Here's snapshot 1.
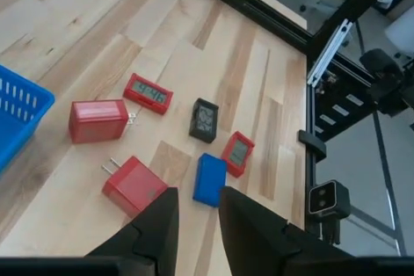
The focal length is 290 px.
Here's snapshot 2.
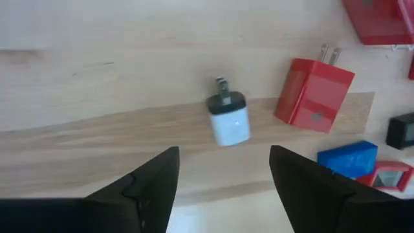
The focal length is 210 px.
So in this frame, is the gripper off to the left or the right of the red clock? left
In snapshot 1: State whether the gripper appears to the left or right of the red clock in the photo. right
